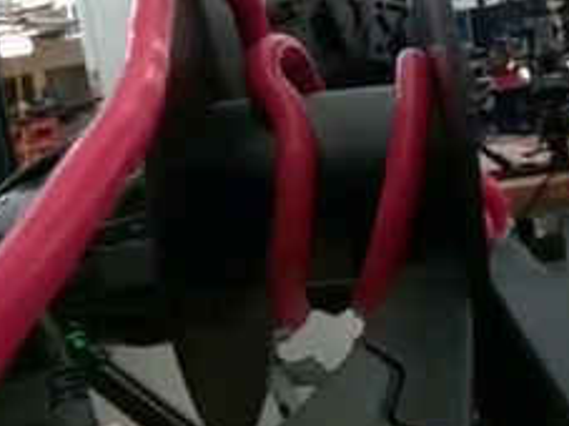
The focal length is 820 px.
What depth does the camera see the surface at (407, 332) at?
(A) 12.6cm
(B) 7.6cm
B
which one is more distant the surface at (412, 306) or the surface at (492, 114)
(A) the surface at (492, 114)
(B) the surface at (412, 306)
A
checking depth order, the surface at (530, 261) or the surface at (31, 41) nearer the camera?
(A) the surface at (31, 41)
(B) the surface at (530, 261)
B
